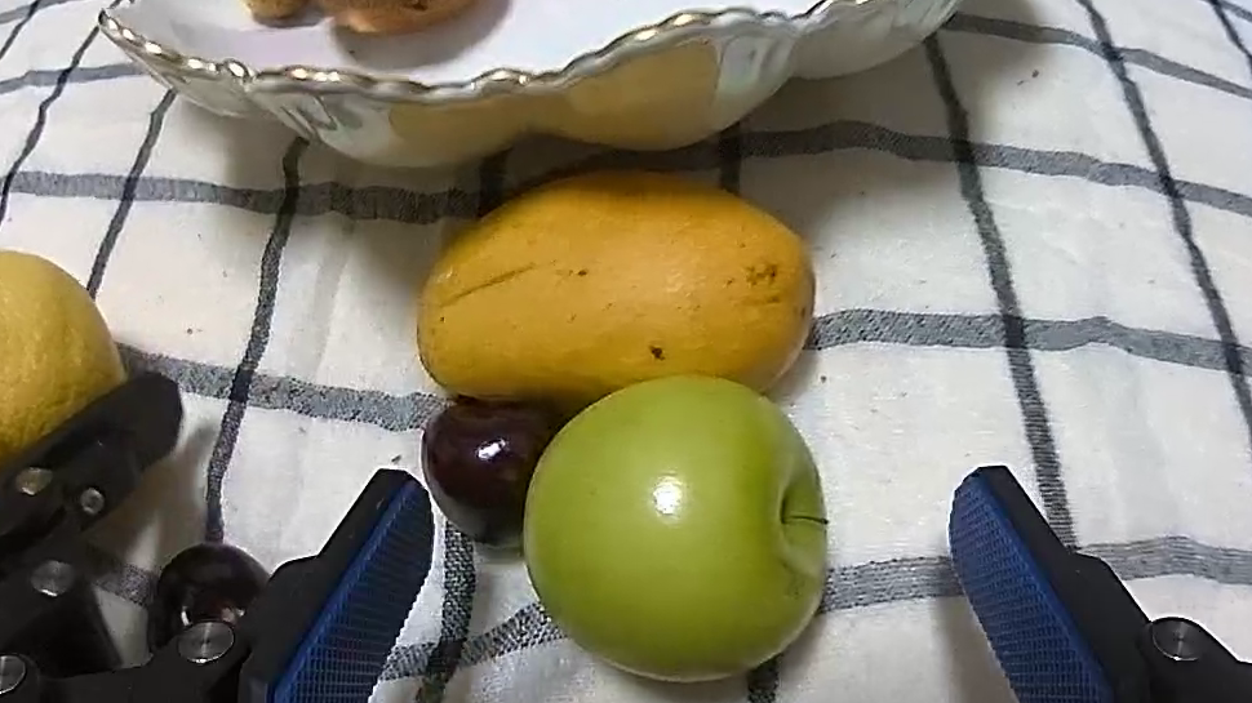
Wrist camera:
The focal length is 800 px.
<question>With a horizontal ruler's zero at the left edge of the photo, which has the larger reading, the dark cherry at column 480, row 453 or the glossy green apple?</question>
<answer>The glossy green apple</answer>
<question>Which side of the dark cherry at column 480, row 453, right or left, should a spoon go if it must sit between the dark cherry at column 480, row 453 and the glossy green apple in the picture?</question>
<answer>Right</answer>
<question>After applying np.flipud to the image, which would appear lower, the speckled yellow mango or the dark cherry at column 480, row 453?</question>
<answer>The speckled yellow mango</answer>
